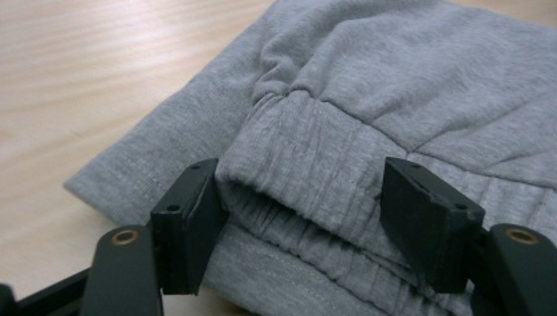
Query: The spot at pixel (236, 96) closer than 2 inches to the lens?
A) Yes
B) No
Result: B) No
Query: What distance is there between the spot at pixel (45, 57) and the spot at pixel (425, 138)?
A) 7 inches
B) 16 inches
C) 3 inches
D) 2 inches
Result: A) 7 inches
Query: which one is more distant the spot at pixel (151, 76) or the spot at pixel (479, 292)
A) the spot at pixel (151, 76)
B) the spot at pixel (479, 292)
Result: A) the spot at pixel (151, 76)
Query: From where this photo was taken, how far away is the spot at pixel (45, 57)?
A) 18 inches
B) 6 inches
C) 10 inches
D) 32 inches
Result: B) 6 inches
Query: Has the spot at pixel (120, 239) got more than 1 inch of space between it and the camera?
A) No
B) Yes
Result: B) Yes
